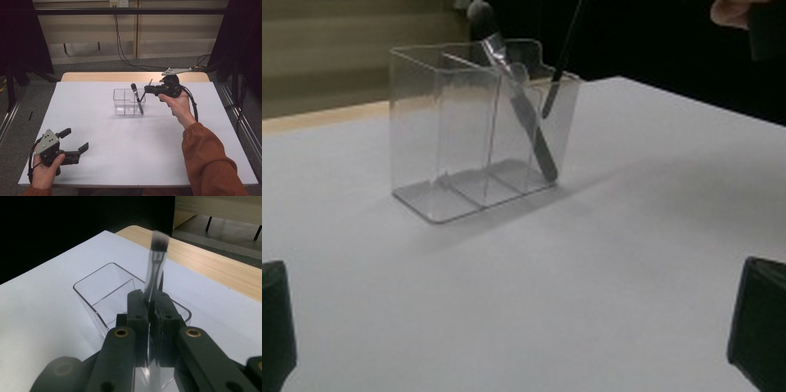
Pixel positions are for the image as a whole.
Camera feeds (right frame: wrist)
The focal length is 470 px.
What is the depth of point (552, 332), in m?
0.237
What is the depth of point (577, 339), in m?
0.235
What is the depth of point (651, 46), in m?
1.047
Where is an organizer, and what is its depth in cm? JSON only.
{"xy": [472, 128], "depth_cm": 28.7}
